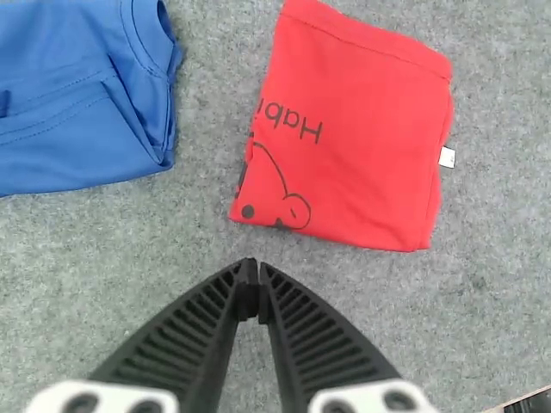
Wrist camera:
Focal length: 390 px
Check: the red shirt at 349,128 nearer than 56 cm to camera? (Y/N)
Y

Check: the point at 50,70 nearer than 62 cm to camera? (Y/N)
Y

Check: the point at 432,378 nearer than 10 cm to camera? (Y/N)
N

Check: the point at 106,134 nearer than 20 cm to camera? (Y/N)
N

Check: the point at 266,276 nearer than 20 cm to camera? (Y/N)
Y

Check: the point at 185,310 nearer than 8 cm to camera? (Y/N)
N

